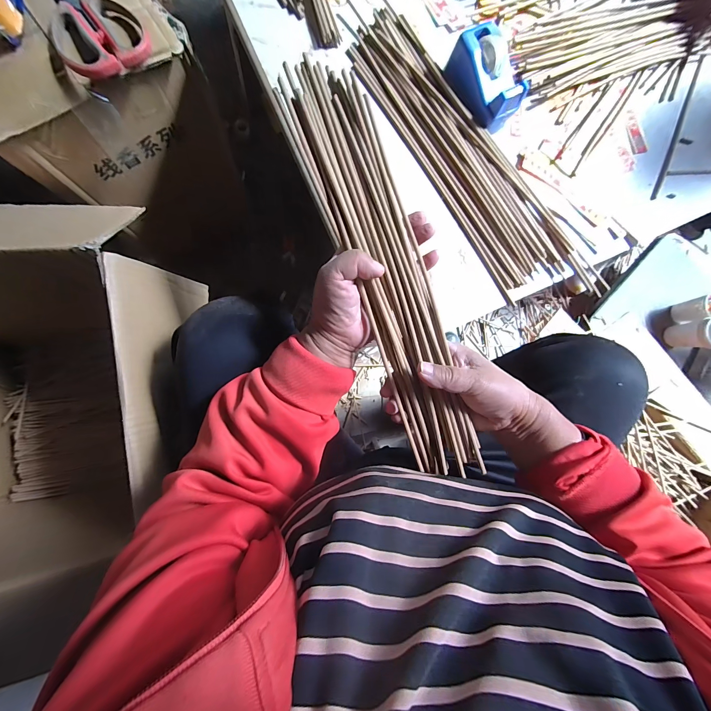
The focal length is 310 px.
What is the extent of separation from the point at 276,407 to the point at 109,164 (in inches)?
19.04

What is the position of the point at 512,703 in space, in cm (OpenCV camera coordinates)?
(6.4, 14.3, 12.7)

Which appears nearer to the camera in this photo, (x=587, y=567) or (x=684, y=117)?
(x=587, y=567)

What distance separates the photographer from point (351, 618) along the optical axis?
6.15 inches

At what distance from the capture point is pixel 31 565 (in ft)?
1.76

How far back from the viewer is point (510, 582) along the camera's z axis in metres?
0.17

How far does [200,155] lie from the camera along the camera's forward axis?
55.3cm

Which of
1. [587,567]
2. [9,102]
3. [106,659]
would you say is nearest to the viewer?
[106,659]

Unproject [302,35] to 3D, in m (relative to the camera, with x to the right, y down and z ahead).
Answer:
(-0.064, -0.389, 0.376)

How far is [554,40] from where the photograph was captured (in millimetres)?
414

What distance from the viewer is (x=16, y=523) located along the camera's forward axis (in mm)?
525

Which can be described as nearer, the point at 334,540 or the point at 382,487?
the point at 334,540

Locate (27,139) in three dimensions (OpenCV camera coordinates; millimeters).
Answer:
(-402, -264, 379)

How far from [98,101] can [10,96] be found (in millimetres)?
83

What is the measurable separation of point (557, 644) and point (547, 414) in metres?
0.17

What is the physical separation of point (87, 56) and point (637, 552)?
2.459ft

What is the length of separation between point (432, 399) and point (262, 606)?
196 millimetres

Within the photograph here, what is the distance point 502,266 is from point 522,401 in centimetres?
19.0

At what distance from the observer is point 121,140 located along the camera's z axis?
1.456 feet

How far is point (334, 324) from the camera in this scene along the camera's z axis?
0.27 m

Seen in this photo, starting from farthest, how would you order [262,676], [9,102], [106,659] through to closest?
[9,102], [106,659], [262,676]

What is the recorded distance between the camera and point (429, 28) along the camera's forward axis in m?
0.40
